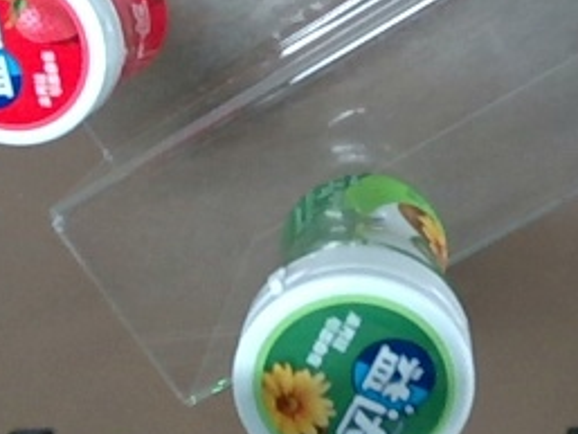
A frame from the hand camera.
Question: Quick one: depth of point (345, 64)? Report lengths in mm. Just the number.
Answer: 261

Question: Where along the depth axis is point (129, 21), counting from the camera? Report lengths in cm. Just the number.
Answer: 27.5

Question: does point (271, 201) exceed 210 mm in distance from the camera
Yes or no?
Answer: yes

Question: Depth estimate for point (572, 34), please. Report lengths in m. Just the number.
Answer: 0.248

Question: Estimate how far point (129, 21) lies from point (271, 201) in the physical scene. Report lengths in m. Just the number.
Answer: 0.072

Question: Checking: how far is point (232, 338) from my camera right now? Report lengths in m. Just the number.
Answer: 0.294

